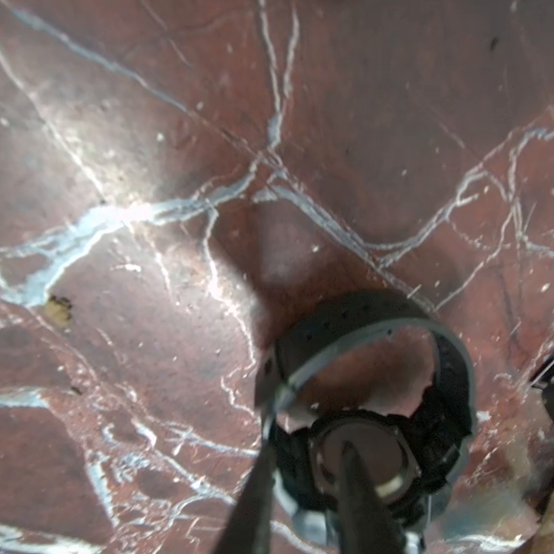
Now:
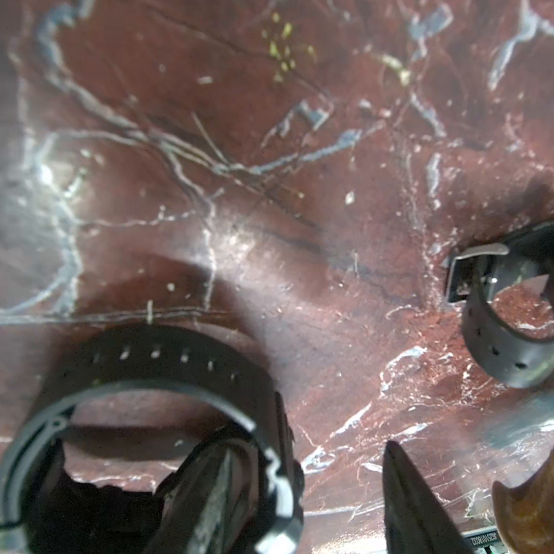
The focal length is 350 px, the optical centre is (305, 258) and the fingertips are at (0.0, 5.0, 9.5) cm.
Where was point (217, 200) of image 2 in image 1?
[502, 249]
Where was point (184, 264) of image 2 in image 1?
[455, 274]
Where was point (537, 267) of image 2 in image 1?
out of view
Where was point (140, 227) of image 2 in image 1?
[462, 240]
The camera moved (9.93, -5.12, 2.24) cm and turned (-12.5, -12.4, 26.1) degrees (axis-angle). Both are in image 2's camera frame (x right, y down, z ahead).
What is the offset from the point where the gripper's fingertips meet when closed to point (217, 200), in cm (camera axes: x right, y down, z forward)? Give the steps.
Match in image 1: (502, 249)
Lens distortion: small
Corrected for the turn = (502, 249) rotated by (12.5, 12.4, -26.1) degrees = (582, 37)
Parallax in x = 582 − 217 = 365 px
Pixels from centre = 582 − 305 = 277 px
Depth = (focal length × move right − pixels from centre × move ahead) ÷ parallax = (350 × 9.93 − 277 × 2.24) ÷ 365 = (3475.5 − 620.48) ÷ 365 = 2855.02 ÷ 365 = 7.8 cm
Right of the camera = (x − centre x) × depth ÷ focal length = (217 − 305) × 7.8 ÷ 350 = -2.0 cm
Down from the camera = (y − centre y) × depth ÷ focal length = (200 − 258) × 7.8 ÷ 350 = -1.3 cm
From the fingertips = (right, down, depth) − fingertips = (-2.0, -1.3, 7.8) − (0.0, 5.0, 9.5) = (-2.0, -6.3, -1.7) cm
Between the fingers? no
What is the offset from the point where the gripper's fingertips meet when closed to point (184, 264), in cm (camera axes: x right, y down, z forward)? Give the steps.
Match in image 1: (455, 274)
Lens distortion: small
Corrected for the turn = (455, 274) rotated by (12.5, 12.4, -26.1) degrees = (532, 97)
Parallax in x = 532 − 184 = 348 px
Pixels from centre = 532 − 305 = 227 px
Depth = (focal length × move right − pixels from centre × move ahead) ÷ parallax = (350 × 9.93 − 227 × 2.24) ÷ 348 = (3475.5 − 508.48) ÷ 348 = 2967.02 ÷ 348 = 8.5 cm
Right of the camera = (x − centre x) × depth ÷ focal length = (184 − 305) × 8.5 ÷ 350 = -2.9 cm
Down from the camera = (y − centre y) × depth ÷ focal length = (264 − 258) × 8.5 ÷ 350 = 0.1 cm
From the fingertips = (right, down, depth) − fingertips = (-2.9, 0.1, 8.5) − (0.0, 5.0, 9.5) = (-2.9, -4.9, -1.0) cm
Between the fingers? no
